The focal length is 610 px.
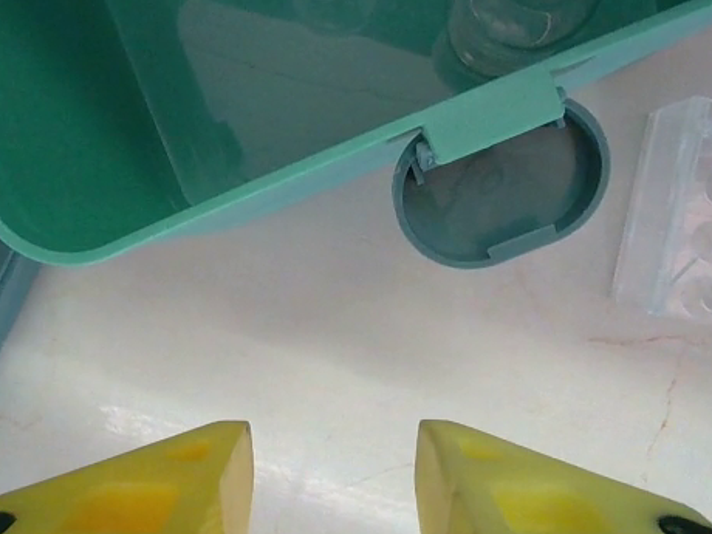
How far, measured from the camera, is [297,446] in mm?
258

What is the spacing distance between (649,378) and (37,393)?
25.6 centimetres

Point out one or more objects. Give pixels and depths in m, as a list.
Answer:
- case latch (503, 200): 0.142 m

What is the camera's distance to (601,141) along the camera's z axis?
13.7 cm

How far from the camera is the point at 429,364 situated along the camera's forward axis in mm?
252

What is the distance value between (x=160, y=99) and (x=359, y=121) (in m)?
0.083

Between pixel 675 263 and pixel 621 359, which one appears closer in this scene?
pixel 675 263

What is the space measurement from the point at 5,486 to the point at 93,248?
194mm

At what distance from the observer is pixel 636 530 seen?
0.064m

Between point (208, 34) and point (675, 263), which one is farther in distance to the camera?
point (208, 34)

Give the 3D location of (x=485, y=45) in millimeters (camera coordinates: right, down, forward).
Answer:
(46, -78, 214)

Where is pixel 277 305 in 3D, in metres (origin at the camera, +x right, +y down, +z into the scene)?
(-0.033, 0.016, 0.253)

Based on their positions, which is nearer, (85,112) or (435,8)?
(85,112)

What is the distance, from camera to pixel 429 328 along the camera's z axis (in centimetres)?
25.1

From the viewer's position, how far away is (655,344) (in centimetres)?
24.7

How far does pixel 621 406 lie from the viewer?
25.0 cm

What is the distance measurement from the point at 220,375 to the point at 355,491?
0.243 ft

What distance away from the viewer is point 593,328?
24.8 centimetres
